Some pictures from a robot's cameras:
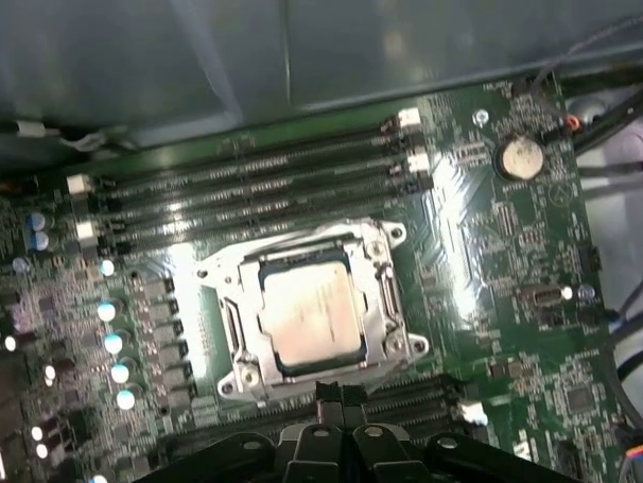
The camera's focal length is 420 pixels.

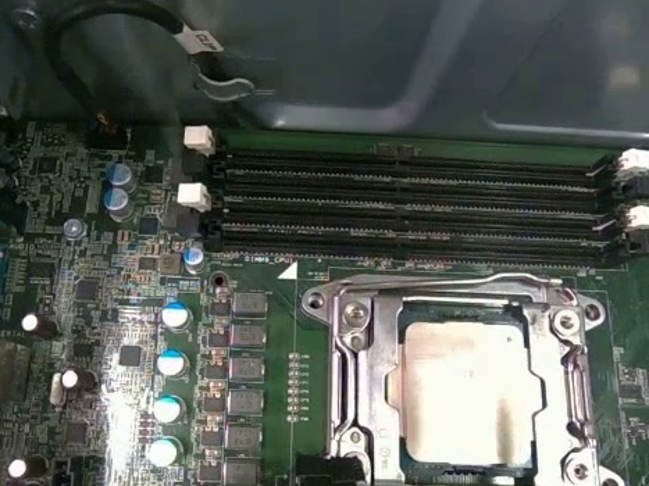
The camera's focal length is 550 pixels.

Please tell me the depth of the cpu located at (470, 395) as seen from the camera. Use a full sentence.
The estimated depth of the cpu located at (470, 395) from the camera is 17.2 cm.

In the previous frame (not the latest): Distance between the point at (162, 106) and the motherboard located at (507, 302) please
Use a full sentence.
The point at (162, 106) and the motherboard located at (507, 302) sit about 18.2 cm from each other.

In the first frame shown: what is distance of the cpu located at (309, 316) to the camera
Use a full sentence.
The estimated depth of the cpu located at (309, 316) from the camera is 19.6 cm.

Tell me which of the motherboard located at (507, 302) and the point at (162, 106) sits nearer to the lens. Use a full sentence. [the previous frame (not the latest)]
Comparing the motherboard located at (507, 302) and the point at (162, 106), the smaller distance from the camera belongs to the point at (162, 106).

